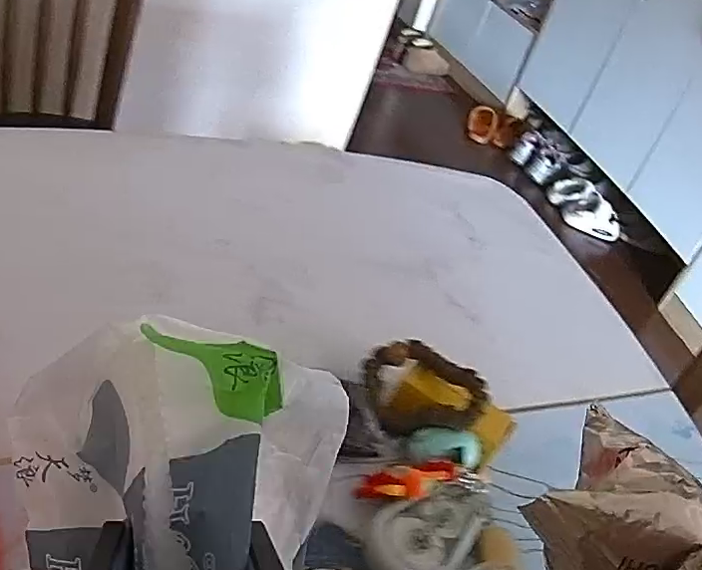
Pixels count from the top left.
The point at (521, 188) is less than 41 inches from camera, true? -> nope
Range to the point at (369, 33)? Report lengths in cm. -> 141.3 centimeters
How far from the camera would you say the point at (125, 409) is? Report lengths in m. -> 0.136 meters
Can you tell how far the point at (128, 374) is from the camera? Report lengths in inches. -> 5.4 inches
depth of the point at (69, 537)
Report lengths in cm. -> 12.7 centimeters
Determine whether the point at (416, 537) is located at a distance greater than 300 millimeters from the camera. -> yep
